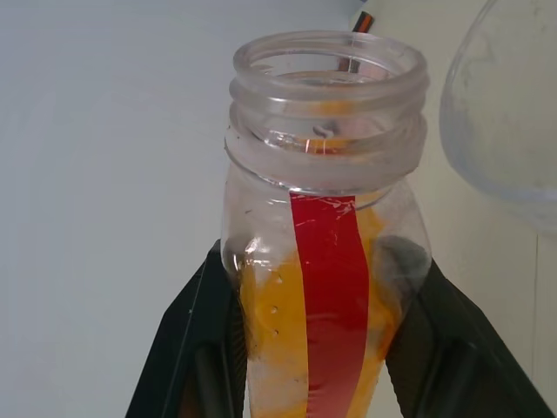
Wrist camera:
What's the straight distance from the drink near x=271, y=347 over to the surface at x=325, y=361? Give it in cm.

1.1 centimetres.

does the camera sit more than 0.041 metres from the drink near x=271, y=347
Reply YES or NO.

YES.

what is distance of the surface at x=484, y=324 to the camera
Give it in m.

0.065 metres.

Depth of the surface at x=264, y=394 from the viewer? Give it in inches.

3.1 inches.

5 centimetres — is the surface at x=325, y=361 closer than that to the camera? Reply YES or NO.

NO.

